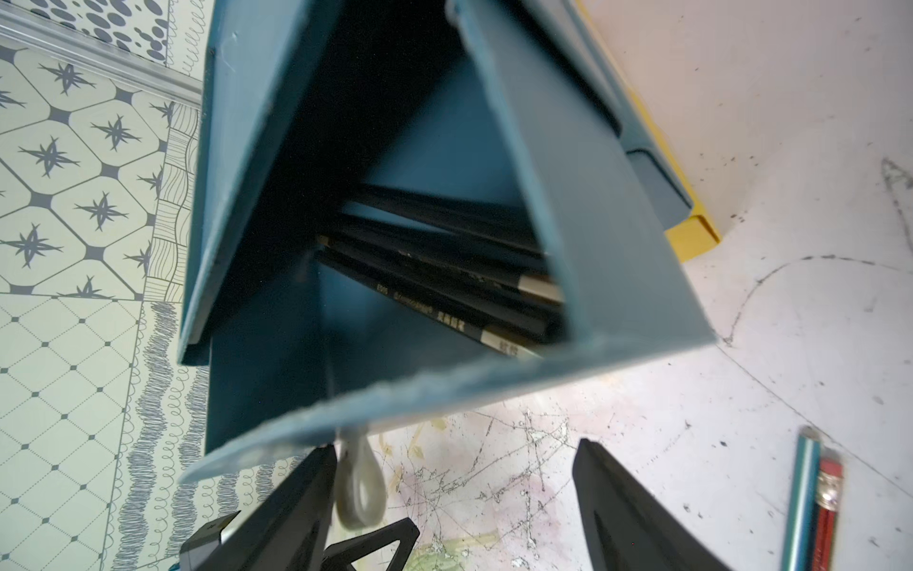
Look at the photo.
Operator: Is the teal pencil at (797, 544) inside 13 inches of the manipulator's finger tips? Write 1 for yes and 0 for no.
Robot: 1
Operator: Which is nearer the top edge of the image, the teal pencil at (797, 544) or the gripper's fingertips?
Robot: the gripper's fingertips
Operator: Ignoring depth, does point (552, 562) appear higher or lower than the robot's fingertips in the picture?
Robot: lower
